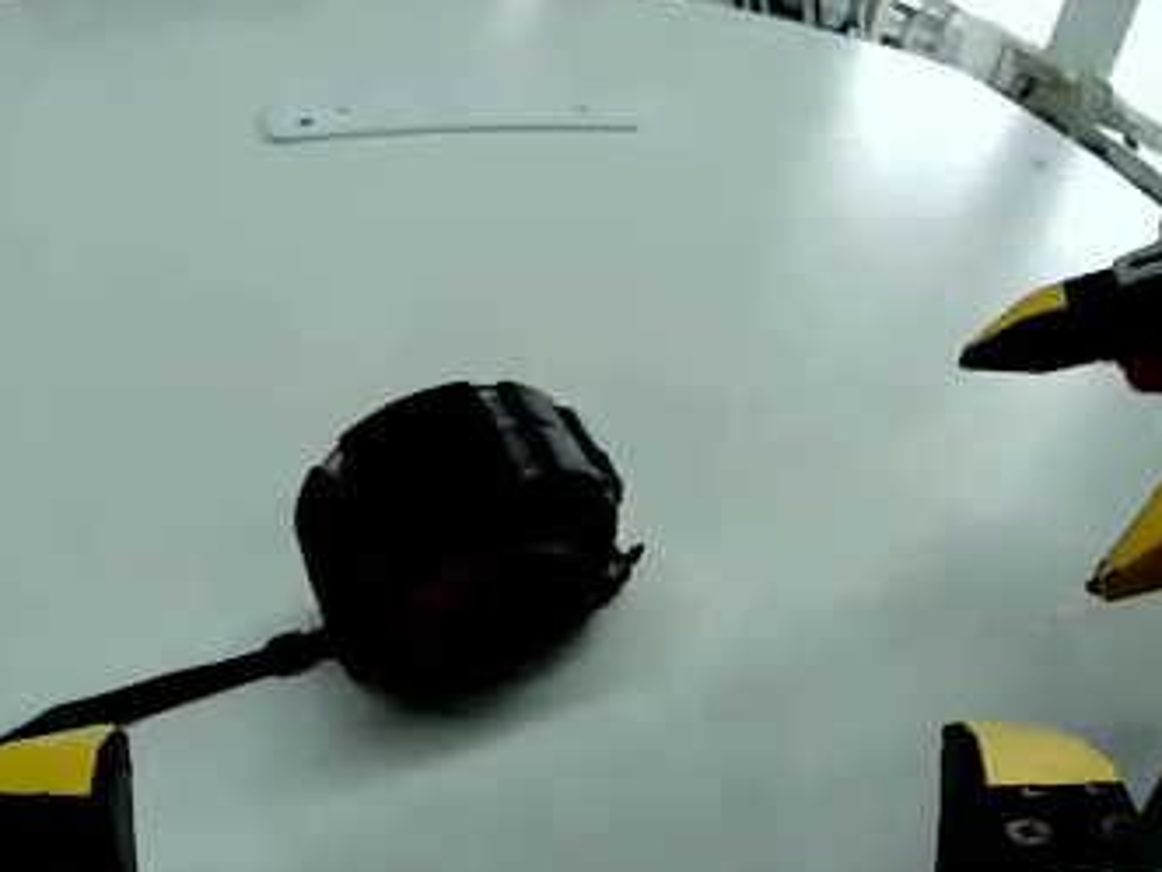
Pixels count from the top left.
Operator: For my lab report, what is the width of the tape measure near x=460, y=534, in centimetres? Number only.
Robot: 8.7
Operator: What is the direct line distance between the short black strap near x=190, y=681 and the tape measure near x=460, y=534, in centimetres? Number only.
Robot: 9.8
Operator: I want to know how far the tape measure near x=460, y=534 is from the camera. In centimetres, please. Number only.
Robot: 17.3
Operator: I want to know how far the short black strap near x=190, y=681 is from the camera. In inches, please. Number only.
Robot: 7.2
